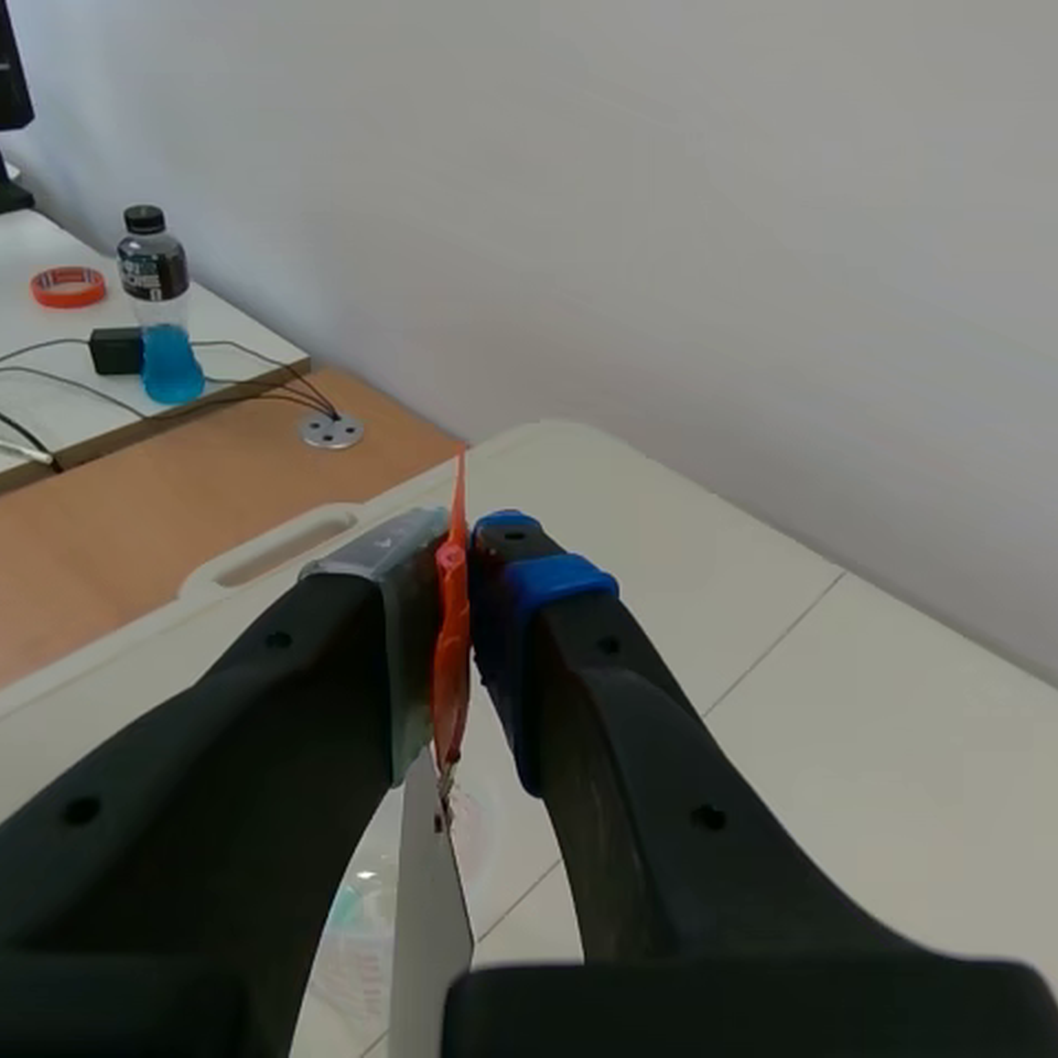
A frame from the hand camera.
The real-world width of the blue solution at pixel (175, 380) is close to 6 cm.
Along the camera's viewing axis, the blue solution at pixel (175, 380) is 103 cm out.
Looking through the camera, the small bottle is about 93 cm away.
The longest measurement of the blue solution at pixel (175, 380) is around 9 cm.
